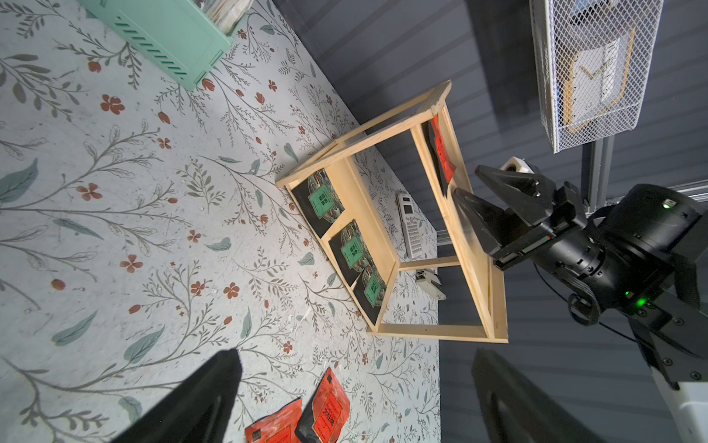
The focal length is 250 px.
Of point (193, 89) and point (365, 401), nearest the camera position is point (193, 89).
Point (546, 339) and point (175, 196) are 33.6 inches apart.
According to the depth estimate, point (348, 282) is 16.1 inches from the camera.
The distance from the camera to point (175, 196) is 10.0 inches.
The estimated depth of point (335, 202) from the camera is 16.6 inches.
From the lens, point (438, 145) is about 10.8 inches away.
